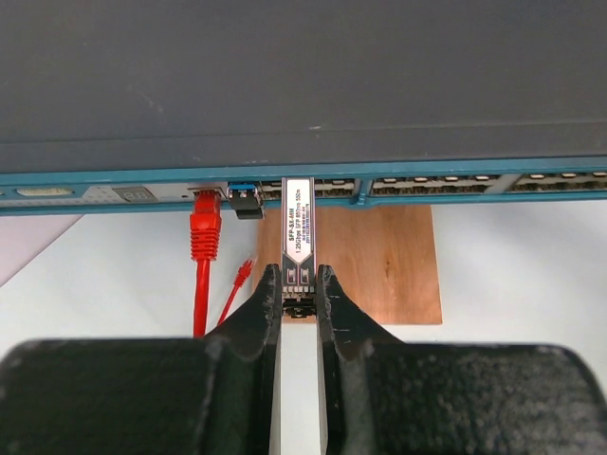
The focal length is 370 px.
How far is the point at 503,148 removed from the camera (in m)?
0.156

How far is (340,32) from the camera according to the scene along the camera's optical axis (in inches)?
7.04

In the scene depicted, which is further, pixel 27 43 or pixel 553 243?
pixel 553 243

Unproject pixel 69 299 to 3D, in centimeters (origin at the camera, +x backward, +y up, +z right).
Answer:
(-46.3, -8.7, -29.9)

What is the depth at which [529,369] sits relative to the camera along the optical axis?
0.033 m

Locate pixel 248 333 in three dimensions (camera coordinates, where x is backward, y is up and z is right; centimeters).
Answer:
(-8.1, -2.3, -1.3)

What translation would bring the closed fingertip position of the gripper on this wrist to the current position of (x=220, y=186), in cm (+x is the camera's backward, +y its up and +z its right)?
(-2.3, 3.8, -3.8)

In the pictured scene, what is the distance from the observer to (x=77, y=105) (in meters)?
0.172

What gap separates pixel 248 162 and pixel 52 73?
0.111 m

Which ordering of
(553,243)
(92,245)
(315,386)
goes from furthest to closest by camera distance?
(92,245), (553,243), (315,386)

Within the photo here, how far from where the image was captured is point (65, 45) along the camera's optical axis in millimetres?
183

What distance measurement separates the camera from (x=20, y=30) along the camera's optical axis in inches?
7.37

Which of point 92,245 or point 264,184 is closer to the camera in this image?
point 264,184

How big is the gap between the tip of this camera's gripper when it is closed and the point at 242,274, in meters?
0.306

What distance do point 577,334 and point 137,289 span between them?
0.523 meters

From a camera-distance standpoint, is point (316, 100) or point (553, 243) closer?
point (316, 100)

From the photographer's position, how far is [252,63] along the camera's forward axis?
175mm

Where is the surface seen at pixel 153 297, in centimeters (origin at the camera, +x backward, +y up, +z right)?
(-45.7, -8.3, -19.0)

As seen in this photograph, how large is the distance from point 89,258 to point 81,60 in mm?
365

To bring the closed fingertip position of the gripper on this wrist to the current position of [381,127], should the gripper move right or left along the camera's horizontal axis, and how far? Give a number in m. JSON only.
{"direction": "right", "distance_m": 0.035}

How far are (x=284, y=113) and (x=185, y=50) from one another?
0.062m

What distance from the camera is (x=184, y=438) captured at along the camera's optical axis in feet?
0.118

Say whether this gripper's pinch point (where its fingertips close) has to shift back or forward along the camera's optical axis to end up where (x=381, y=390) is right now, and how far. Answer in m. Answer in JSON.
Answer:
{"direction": "back", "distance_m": 0.111}

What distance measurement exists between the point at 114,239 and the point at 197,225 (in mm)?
371

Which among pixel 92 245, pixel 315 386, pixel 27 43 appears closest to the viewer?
pixel 27 43

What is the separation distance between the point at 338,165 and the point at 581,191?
0.127 meters

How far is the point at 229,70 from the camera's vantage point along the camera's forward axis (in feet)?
0.572
